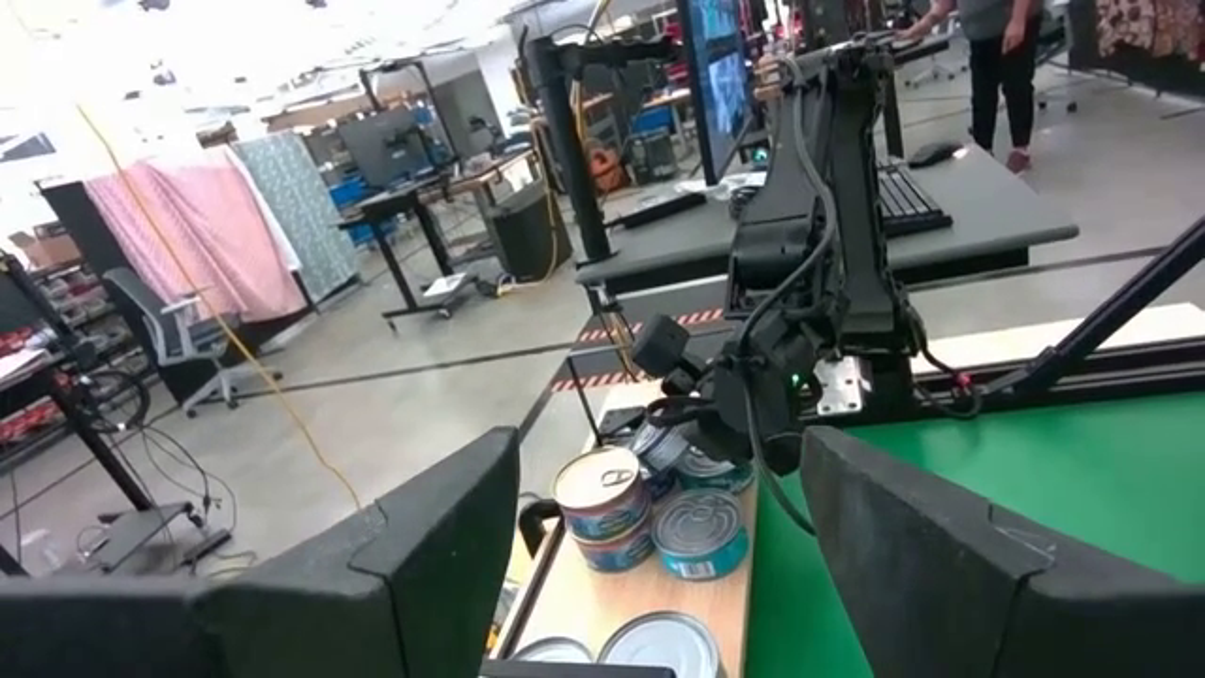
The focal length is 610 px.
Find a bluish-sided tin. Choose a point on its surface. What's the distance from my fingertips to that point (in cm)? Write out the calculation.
Where the fingertips would meet: pixel (664, 451), depth ~ 11.0 cm
Bluish-sided tin: pixel (701, 537), depth ~ 53.4 cm
Forward = object depth - fingertip depth = 53.4 - 11.0 = 42.4 cm
Right of the fingertips ~ 7.2 cm
Down from the fingertips ~ 15.0 cm
Distance = sqrt(forward**2 + right**2 + down**2) = sqrt(42.4**2 + 7.2**2 + 15.0**2) = 45.5 cm
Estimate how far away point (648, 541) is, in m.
0.571
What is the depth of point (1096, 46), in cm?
425.1
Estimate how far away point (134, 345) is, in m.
4.540
